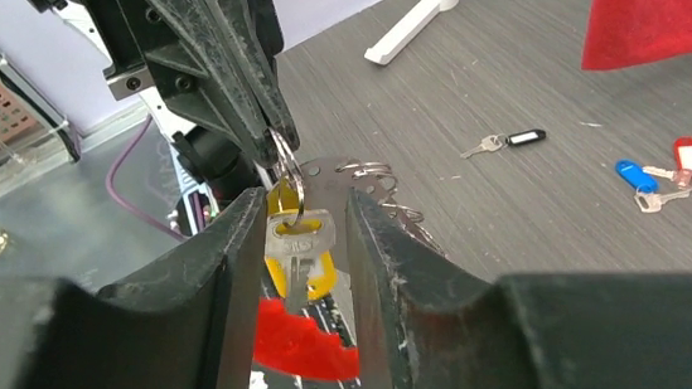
[request] What is the fingertip distance to the red cloth at (656,10)? [centimeters]
[reply] 44.5 cm
[request] Can you tell how far the yellow tag at (284,202) is from the camera? [centimeters]
[reply] 15.9 cm
[request] Side offset from my fingertips to the yellow tag at (284,202)? [centimeters]
[reply] 0.7 cm to the left
